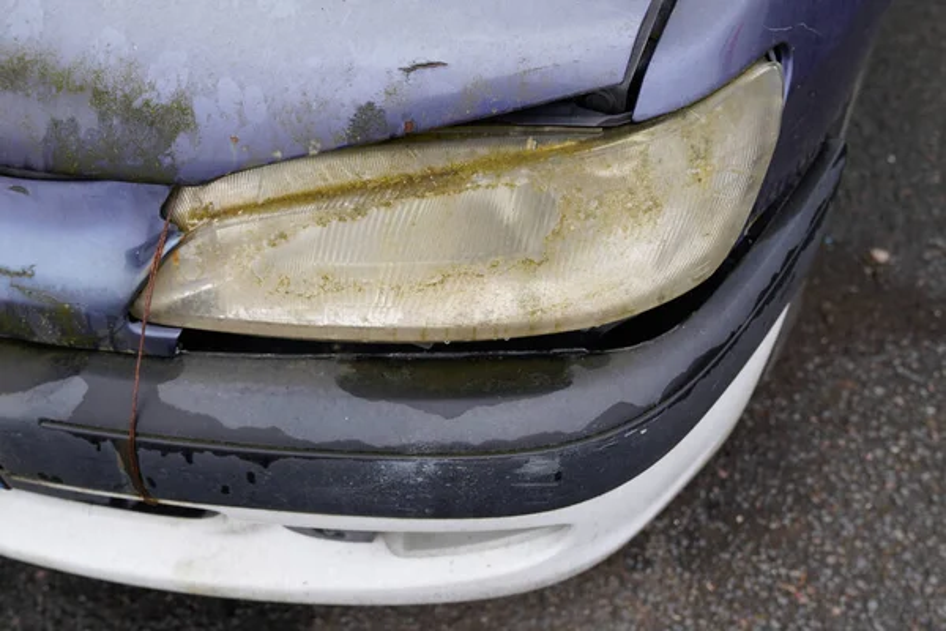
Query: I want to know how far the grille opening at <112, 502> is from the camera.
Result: 138.7 centimetres.
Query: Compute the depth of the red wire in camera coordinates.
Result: 120.0 centimetres.
